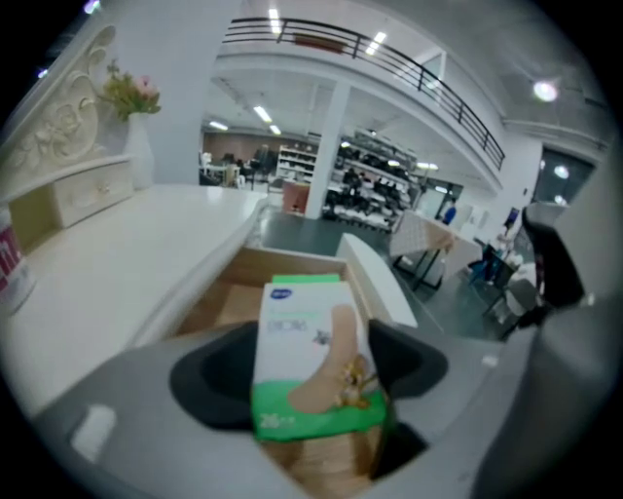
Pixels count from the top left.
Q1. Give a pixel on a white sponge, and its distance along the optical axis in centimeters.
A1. I can't tell, because I don't see any white sponge.

Q2. Estimate, in the real 3D scene, the distance from the box at (315, 360) to point (200, 268). Tell me briefly.
A2. Close to 10.8cm.

Q3. Depth order question: does point (405, 198) come after point (357, 290) going away from the camera?
A3. yes

